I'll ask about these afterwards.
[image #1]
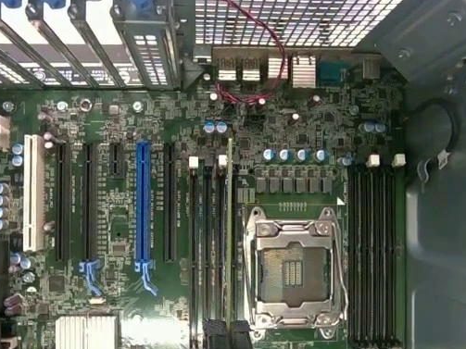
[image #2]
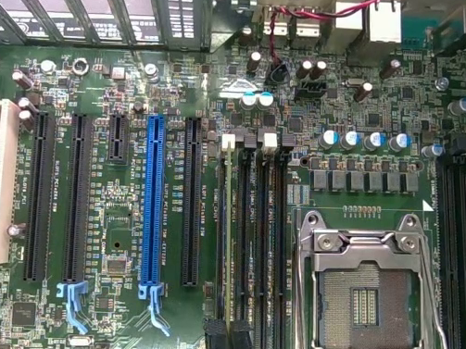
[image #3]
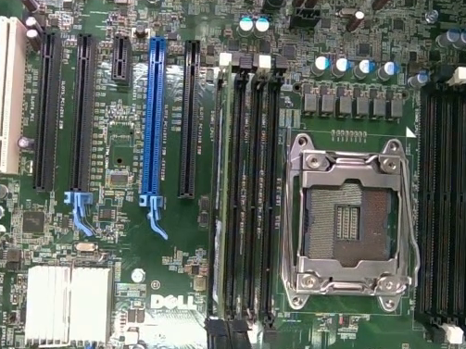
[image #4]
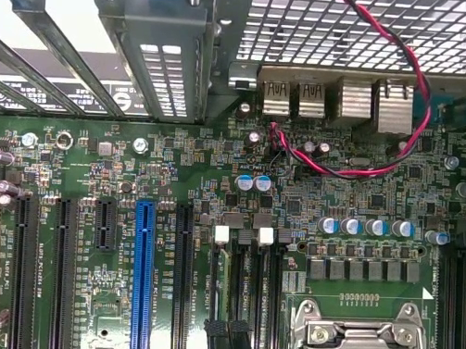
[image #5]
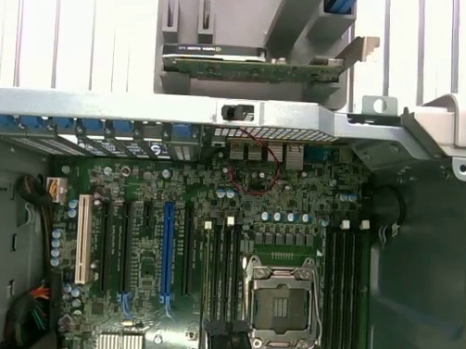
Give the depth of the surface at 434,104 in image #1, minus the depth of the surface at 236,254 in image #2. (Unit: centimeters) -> 6.4
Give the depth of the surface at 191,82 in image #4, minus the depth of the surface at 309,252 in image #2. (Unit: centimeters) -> -6.5
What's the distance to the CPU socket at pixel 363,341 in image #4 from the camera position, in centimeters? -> 18.9
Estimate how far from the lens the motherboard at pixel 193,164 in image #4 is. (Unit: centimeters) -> 19.6
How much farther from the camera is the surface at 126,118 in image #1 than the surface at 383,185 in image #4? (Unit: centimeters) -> 7.6
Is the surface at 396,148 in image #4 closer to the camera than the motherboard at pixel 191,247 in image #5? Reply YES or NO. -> YES.
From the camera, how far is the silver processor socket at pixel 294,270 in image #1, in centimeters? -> 28.2
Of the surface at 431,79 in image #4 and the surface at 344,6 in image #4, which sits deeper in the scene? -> surface at 431,79 in image #4
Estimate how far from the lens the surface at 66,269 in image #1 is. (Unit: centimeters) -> 26.7
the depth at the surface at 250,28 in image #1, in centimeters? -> 23.1
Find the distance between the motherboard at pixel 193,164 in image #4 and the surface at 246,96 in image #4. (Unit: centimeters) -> 4.5
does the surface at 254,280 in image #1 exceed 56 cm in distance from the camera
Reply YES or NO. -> NO.
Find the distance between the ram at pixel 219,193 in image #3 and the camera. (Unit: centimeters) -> 21.4
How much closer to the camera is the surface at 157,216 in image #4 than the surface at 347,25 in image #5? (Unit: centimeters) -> 19.4
